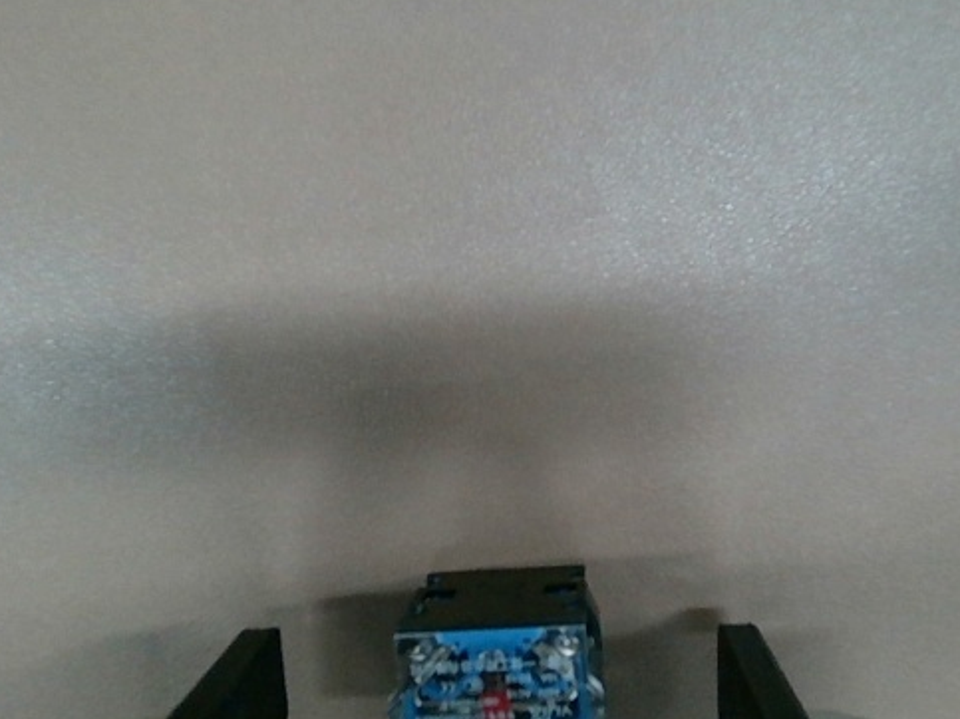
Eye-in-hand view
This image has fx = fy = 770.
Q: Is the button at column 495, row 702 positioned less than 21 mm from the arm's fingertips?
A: no
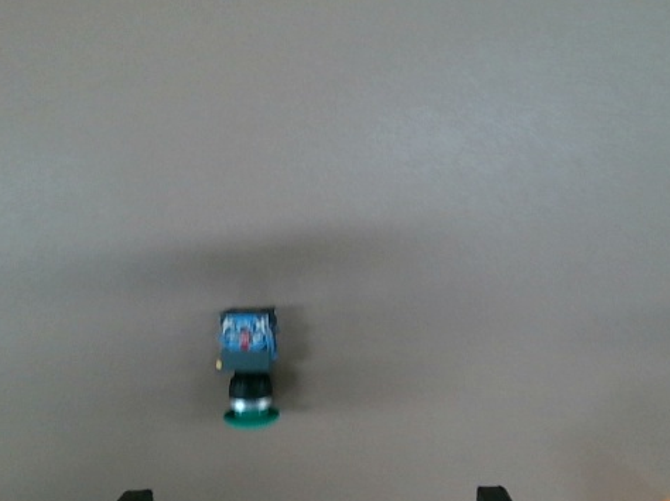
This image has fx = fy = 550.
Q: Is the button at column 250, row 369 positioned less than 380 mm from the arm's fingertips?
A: yes
